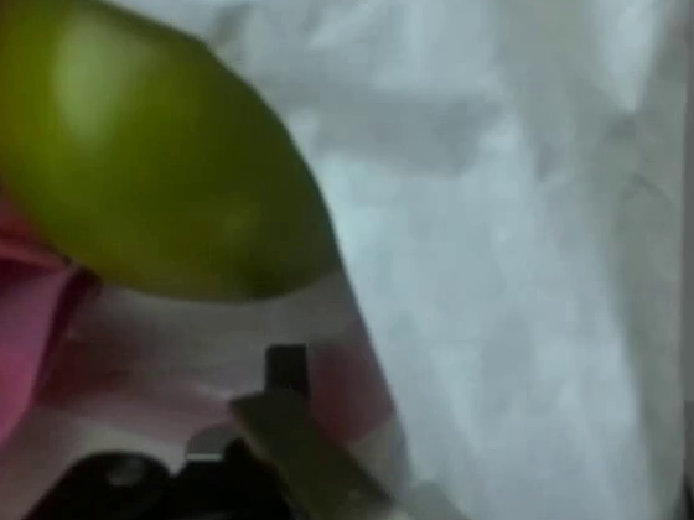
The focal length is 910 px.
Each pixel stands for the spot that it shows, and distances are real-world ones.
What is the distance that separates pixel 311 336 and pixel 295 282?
3.0cm

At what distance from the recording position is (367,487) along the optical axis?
0.10 meters

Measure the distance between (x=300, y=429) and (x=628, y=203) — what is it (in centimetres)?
5.0

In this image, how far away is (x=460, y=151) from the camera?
104 mm

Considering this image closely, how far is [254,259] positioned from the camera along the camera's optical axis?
0.404 ft

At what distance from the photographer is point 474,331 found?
0.353 feet

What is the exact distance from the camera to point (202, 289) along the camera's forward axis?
128 millimetres

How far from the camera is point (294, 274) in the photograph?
0.13 m

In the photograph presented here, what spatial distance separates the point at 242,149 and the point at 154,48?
16 mm

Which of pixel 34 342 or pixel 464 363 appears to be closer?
pixel 464 363

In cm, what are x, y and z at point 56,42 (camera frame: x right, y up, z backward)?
(-3.7, 2.8, -11.4)

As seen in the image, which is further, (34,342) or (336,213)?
(34,342)

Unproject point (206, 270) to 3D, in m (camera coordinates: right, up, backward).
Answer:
(-0.019, -0.001, -0.123)

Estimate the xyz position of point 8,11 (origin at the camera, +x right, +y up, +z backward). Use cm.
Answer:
(-4.6, 3.3, -11.9)

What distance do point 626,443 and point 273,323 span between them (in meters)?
0.07

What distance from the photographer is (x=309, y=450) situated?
0.374 feet

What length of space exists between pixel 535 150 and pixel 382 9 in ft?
0.07

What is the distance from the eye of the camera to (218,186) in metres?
0.11

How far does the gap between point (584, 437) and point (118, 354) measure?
0.09m

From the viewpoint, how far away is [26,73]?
0.385 ft
